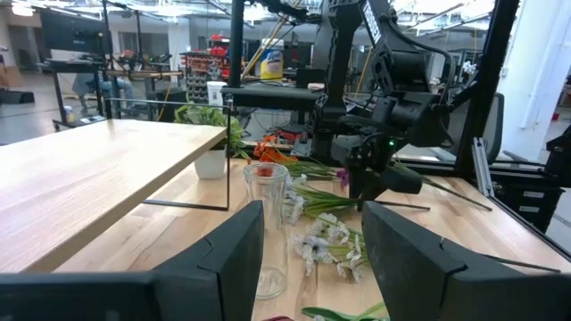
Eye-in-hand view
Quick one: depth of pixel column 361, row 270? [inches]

15.0 inches

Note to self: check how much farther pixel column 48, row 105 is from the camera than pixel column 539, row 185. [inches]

117.8 inches

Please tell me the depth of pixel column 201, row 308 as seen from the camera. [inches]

1.9 inches

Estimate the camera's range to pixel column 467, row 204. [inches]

23.6 inches

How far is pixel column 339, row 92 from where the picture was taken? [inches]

24.9 inches

